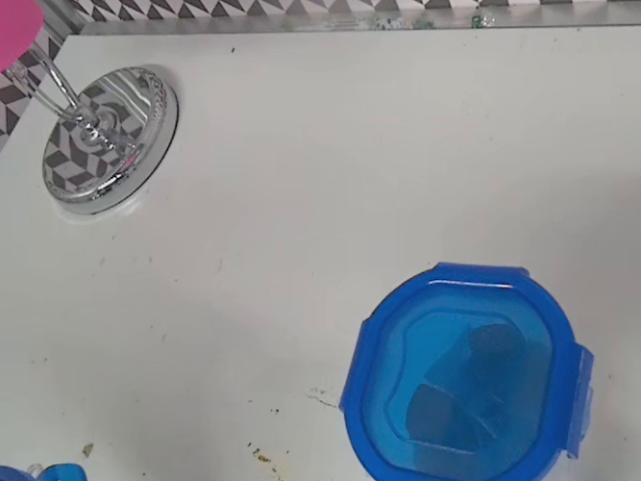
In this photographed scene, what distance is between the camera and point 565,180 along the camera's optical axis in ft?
1.331

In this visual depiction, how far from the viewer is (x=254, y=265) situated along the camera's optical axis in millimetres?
485

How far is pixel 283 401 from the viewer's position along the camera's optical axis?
0.413 m

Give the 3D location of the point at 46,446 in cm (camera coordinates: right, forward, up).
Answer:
(-20.6, 48.7, -15.0)

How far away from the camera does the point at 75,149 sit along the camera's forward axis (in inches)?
25.00

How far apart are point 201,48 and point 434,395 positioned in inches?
20.02

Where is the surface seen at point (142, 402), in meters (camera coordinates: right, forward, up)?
(-0.127, 0.466, -0.113)

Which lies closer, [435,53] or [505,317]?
[505,317]

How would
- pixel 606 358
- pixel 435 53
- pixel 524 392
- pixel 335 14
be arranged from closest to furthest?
pixel 524 392 → pixel 606 358 → pixel 435 53 → pixel 335 14

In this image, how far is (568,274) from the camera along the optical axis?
1.222 ft

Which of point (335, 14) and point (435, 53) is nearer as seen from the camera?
point (435, 53)

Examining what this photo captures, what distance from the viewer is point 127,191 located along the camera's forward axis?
0.592 meters

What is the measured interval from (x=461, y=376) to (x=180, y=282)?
1.071ft

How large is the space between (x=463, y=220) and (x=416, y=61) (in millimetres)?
148

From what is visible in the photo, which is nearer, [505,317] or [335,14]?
[505,317]

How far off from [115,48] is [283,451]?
48.2cm

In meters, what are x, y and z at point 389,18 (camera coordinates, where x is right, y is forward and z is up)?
(0.062, 0.561, 0.169)

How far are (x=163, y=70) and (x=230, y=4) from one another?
87 millimetres

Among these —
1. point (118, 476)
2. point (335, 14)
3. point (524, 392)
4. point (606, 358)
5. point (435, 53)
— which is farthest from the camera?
point (335, 14)

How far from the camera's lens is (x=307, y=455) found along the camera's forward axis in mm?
387

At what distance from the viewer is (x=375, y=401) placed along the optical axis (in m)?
0.232

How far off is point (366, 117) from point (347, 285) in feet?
0.448

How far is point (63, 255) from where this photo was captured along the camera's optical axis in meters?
0.591
